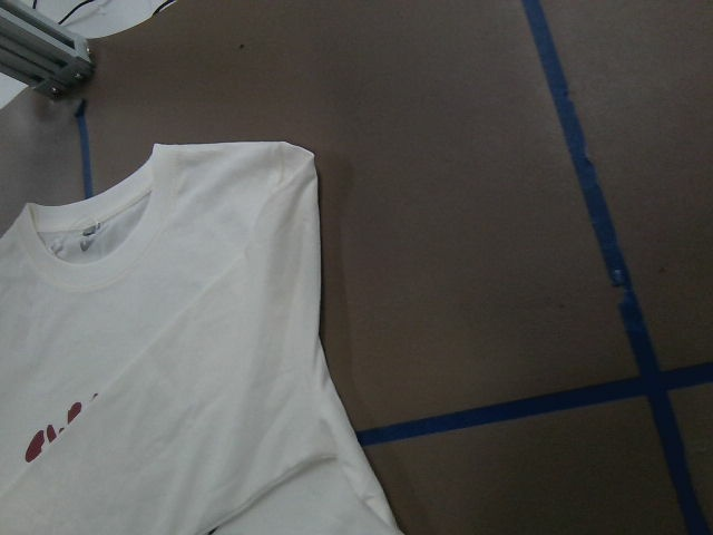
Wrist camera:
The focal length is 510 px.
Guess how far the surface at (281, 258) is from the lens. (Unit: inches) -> Looks like 14.9in.
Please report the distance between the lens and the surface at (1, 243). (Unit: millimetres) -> Close to 516mm.
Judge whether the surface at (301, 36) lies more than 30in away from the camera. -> no
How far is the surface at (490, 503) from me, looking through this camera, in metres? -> Roughly 0.298m.
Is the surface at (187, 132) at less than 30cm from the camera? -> no
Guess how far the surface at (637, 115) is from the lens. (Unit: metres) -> 0.295m.
